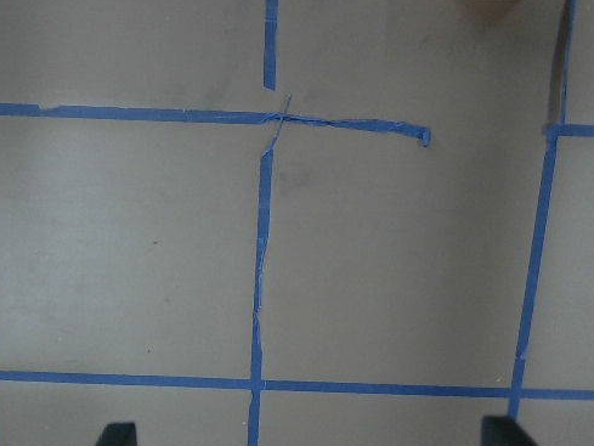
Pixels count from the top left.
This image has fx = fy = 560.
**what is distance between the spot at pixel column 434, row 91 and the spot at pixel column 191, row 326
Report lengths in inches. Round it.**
In the real scene, the spot at pixel column 434, row 91 and the spot at pixel column 191, row 326 are separated by 11 inches, point to point.

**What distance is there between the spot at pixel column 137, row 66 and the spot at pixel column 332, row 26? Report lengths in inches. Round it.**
Straight-line distance, the spot at pixel column 137, row 66 to the spot at pixel column 332, row 26: 6 inches.

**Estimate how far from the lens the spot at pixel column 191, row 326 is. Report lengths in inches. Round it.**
Seen from the camera, the spot at pixel column 191, row 326 lies at a depth of 20 inches.

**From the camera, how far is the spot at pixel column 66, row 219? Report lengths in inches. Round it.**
From the look of it, the spot at pixel column 66, row 219 is 19 inches from the camera.

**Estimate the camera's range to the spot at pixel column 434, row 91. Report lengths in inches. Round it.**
The spot at pixel column 434, row 91 appears at a camera distance of 19 inches.

